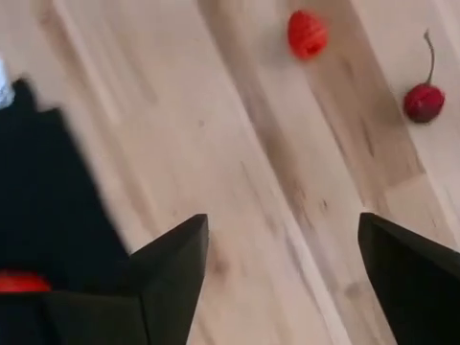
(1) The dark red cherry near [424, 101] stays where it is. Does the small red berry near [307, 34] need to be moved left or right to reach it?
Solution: right
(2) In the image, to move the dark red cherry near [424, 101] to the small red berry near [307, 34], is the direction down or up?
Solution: up
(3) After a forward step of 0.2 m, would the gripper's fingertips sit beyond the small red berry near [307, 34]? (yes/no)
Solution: Yes
